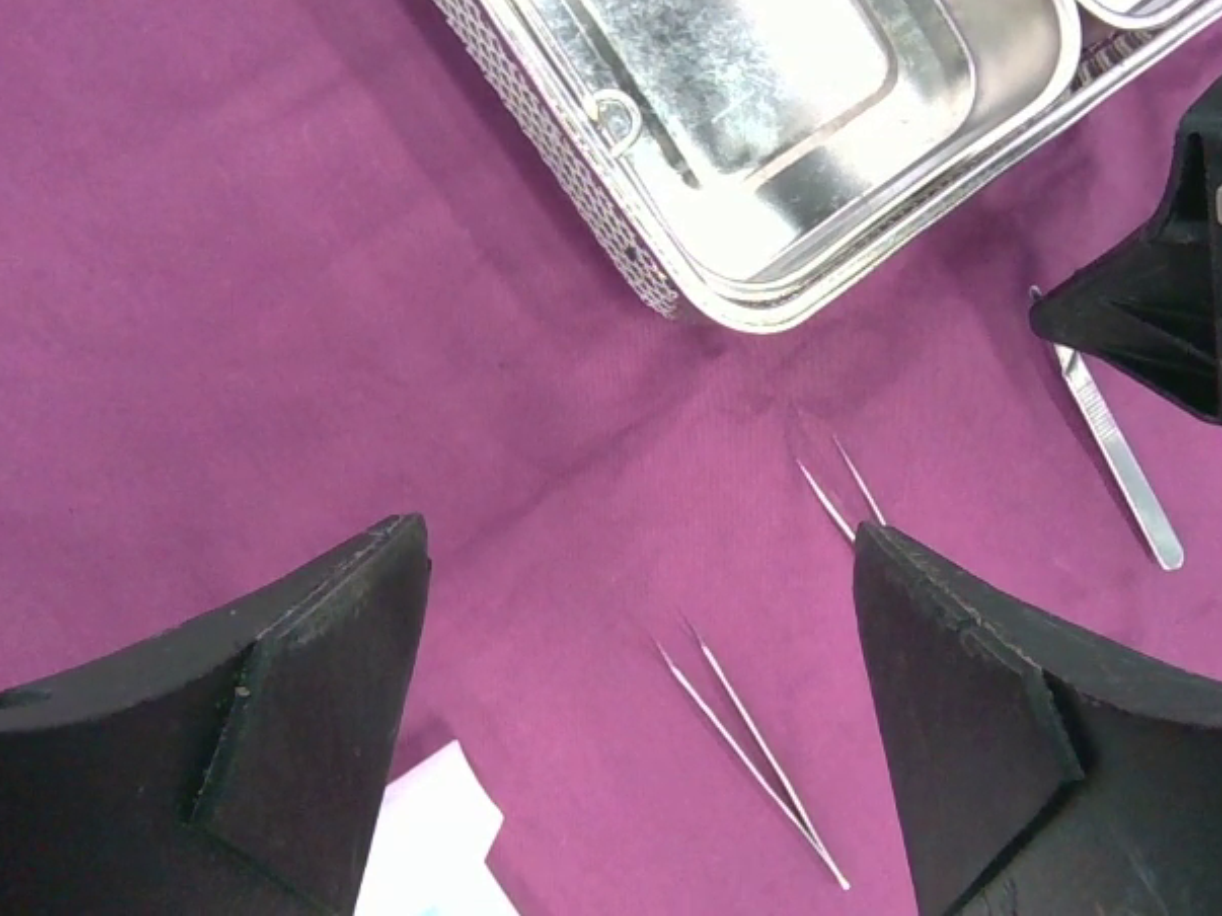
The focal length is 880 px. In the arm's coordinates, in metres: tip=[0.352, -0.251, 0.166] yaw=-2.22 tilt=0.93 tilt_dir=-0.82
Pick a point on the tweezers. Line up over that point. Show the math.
Tweezers: at (781, 793)
Going straight down, the gripper lands at: (544, 507)
Gap right in the picture ~ 0.086 m
Gap up in the picture ~ -0.103 m
Picture right, in the arm's axes = (cos(yaw), sin(yaw)) = (cos(-2.22), sin(-2.22)) = (-0.605, -0.797)
Picture up, in the arm's axes = (-sin(yaw), cos(yaw)) = (0.797, -0.605)
Move = gap right * picture right + gap up * picture up = 0.086 * (-0.605, -0.797) + (-0.103) * (0.797, -0.605) = (-0.134, -0.006) m
New position = tip + move = (0.352, -0.251) + (-0.134, -0.006) = (0.218, -0.257) m
Distance to move = sqrt((-0.134)**2 + (-0.006)**2) = 0.134 m
Lined up before the move (within 0.02 m)? 0.134 >= 0.02, so no
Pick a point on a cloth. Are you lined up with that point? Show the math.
Cloth: at (219, 313)
Going straight down, the gripper lands at: (544, 507)
Gap right in the picture ~ -0.101 m
Gap up in the picture ~ 0.060 m
Picture right, in the arm's axes = (cos(yaw), sin(yaw)) = (cos(-2.22), sin(-2.22)) = (-0.605, -0.797)
Picture up, in the arm's axes = (-sin(yaw), cos(yaw)) = (0.797, -0.605)
Move = gap right * picture right + gap up * picture up = -0.101 * (-0.605, -0.797) + 0.060 * (0.797, -0.605) = (0.109, 0.044) m
New position = tip + move = (0.352, -0.251) + (0.109, 0.044) = (0.461, -0.207) m
Distance to move = sqrt(0.109**2 + 0.044**2) = 0.118 m
Lined up (within 0.02 m)? 0.118 >= 0.02, so no
